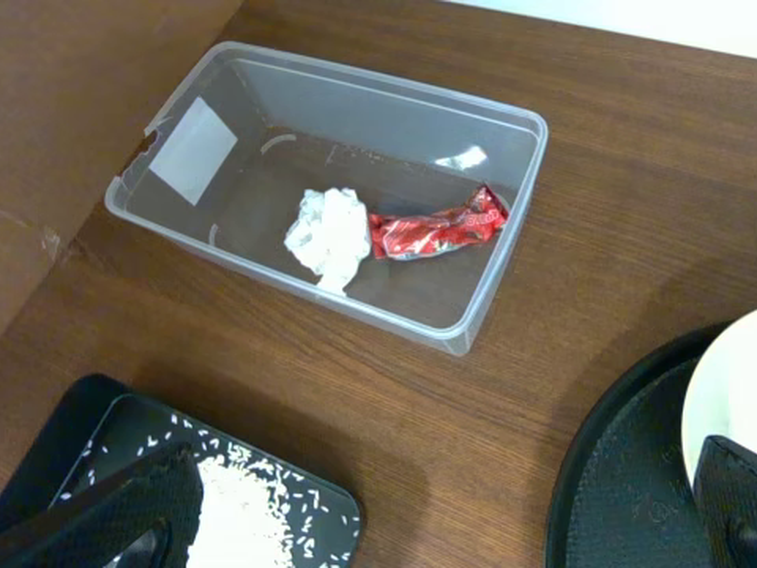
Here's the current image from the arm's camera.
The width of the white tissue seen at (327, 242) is 72 mm.
